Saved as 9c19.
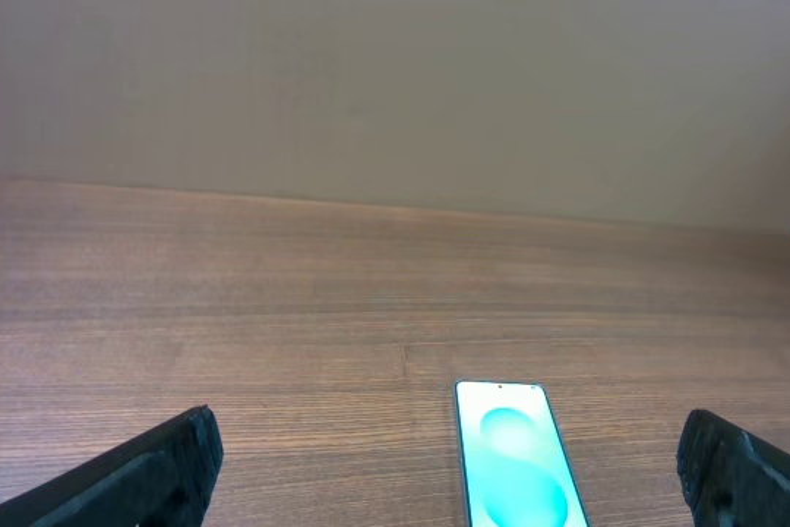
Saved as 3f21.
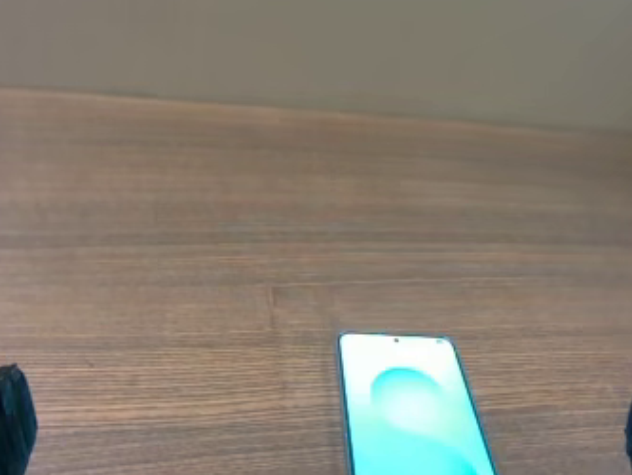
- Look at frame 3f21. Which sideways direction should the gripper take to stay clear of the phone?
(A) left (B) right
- A
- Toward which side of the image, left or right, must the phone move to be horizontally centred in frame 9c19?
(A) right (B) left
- B
